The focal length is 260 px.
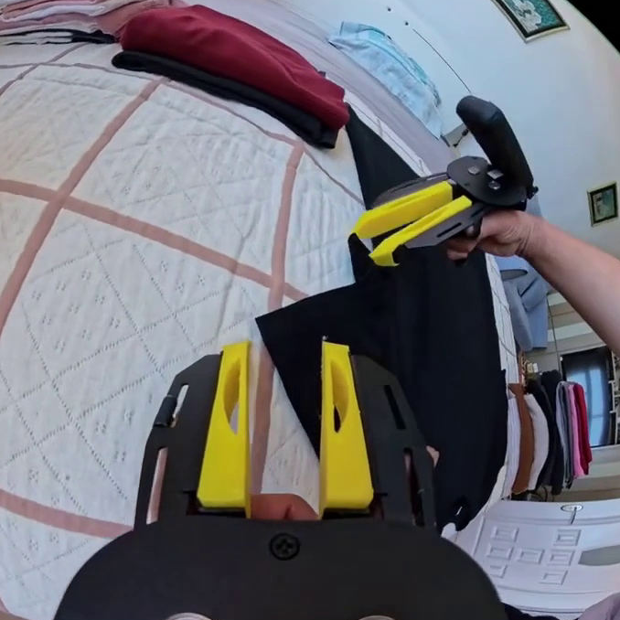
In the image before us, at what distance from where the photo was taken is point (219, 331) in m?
0.185

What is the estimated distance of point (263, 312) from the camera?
0.215 meters

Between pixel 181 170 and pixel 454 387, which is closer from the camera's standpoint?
pixel 181 170

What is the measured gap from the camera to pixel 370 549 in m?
0.040

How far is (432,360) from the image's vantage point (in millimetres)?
382

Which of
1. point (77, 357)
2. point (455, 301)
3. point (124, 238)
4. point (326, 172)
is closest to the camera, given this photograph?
point (77, 357)

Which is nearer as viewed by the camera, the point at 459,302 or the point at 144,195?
the point at 144,195

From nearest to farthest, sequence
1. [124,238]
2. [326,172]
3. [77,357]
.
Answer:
1. [77,357]
2. [124,238]
3. [326,172]

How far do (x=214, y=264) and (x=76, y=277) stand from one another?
108 millimetres

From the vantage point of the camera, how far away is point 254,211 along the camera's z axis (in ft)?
0.807

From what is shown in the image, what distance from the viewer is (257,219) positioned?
24.5 cm

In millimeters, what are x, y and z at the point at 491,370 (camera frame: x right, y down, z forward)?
(500, 144, 598)

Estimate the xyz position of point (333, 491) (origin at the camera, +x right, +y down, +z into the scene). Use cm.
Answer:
(0.8, 4.8, 5.8)

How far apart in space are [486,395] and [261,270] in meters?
0.622

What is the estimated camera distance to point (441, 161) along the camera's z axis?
1.050 meters

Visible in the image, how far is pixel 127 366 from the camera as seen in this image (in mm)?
136

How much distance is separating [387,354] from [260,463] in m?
0.190

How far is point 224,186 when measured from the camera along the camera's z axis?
0.766ft

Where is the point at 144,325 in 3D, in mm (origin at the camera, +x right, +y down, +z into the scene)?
(-112, 7, 152)

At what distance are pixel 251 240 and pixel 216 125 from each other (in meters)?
0.166

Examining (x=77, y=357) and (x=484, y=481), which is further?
(x=484, y=481)

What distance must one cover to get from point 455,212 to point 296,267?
6.43 inches

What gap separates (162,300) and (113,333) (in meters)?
0.042
